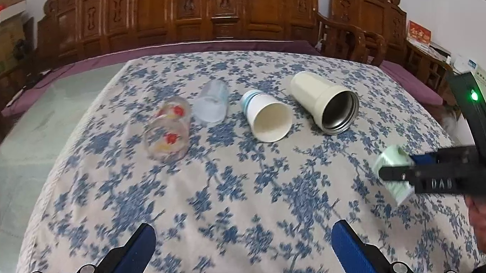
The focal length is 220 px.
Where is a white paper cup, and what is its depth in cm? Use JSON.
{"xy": [269, 117], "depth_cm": 33.1}
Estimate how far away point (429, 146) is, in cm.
38.4
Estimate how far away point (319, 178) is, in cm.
30.5
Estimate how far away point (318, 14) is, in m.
1.06
